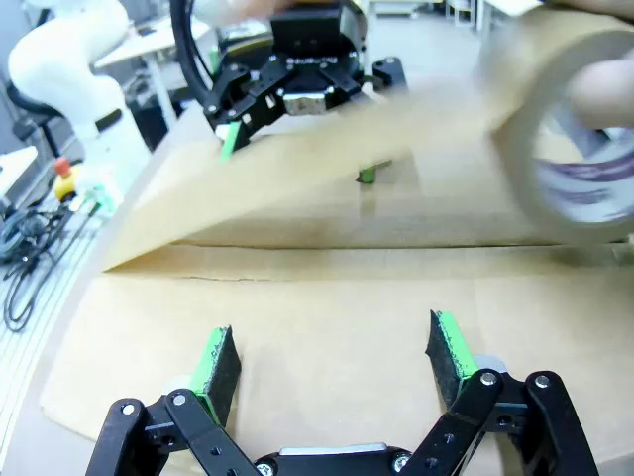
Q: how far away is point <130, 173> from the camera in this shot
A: 0.592 m
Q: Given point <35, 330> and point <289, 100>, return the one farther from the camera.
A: point <35, 330>
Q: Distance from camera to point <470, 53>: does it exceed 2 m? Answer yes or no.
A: yes
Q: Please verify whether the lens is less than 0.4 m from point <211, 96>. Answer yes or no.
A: yes
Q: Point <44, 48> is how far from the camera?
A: 0.365 m
